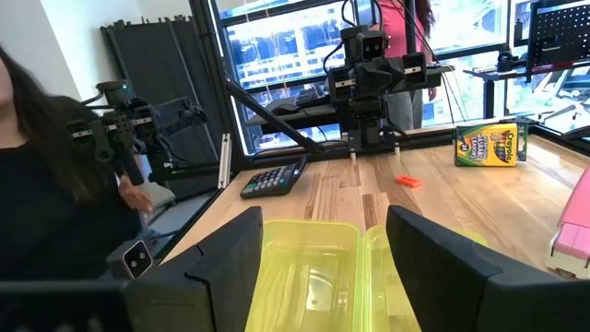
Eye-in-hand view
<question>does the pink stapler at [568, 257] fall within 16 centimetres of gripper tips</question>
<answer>No</answer>
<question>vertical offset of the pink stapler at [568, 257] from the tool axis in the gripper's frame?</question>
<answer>Down by 13.1 centimetres</answer>
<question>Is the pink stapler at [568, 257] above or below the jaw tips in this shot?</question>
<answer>Below</answer>
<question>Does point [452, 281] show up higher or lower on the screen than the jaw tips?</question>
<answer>Lower</answer>
